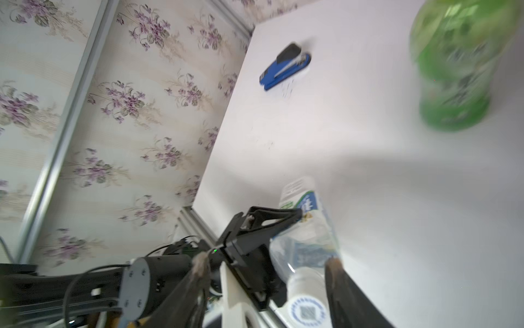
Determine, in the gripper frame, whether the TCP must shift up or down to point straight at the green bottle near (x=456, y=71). up
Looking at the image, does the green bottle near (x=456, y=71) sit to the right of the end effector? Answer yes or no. yes
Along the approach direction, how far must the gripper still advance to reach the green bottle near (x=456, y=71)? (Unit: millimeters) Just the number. 117
